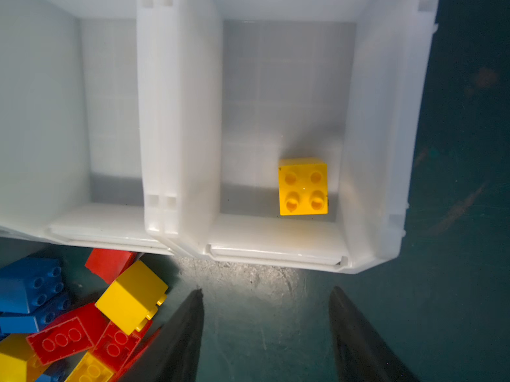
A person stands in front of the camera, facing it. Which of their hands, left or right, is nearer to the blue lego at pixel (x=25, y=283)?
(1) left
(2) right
2
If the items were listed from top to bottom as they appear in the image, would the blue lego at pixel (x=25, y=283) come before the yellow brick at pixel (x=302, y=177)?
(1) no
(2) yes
1
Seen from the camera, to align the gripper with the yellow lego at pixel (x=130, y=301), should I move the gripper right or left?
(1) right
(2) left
2
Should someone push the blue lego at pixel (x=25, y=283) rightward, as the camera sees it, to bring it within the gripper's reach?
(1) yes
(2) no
1
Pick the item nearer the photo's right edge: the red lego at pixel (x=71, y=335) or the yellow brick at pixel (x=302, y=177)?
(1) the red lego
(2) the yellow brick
2
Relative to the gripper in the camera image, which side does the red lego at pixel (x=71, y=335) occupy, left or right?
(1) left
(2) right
1
